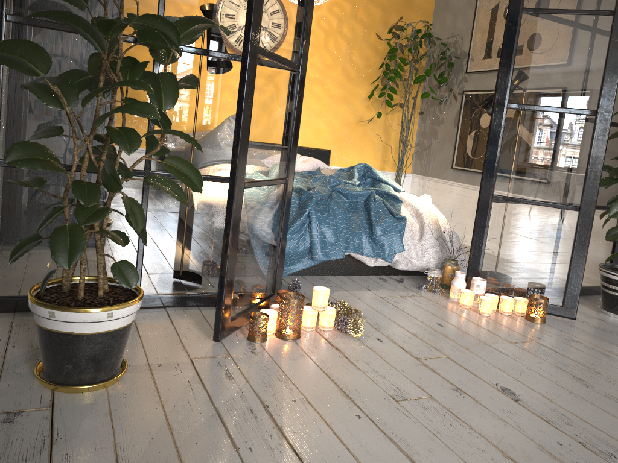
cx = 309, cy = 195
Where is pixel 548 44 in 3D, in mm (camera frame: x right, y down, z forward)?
(1390, -874, 3093)

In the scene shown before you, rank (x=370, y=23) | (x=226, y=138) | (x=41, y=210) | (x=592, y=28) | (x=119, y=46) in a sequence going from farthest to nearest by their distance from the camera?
(x=370, y=23) → (x=592, y=28) → (x=226, y=138) → (x=41, y=210) → (x=119, y=46)

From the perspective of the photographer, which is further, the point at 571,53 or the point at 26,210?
the point at 571,53

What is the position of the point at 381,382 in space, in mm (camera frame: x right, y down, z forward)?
(277, 715, 2034)

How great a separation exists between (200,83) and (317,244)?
49.1 inches

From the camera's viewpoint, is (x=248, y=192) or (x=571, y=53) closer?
(x=248, y=192)

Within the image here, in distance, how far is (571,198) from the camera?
310 centimetres

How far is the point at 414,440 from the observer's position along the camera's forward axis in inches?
64.8

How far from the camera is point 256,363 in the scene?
207cm

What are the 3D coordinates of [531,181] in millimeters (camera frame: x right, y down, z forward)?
(1321, -83, 3173)

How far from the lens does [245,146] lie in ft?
7.06

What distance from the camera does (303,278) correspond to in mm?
3383

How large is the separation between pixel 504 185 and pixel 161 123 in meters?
2.18

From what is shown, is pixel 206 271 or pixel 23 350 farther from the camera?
pixel 206 271

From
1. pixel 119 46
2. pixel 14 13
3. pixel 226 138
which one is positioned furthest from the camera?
pixel 226 138

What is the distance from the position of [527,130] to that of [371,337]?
1.60 m

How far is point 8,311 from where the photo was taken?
7.43 feet

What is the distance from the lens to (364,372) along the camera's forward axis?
211 cm

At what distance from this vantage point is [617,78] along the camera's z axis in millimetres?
2970

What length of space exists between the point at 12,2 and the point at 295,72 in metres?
1.21

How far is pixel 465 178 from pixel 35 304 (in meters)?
4.53

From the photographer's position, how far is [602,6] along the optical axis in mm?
2985

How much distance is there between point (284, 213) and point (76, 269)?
99cm
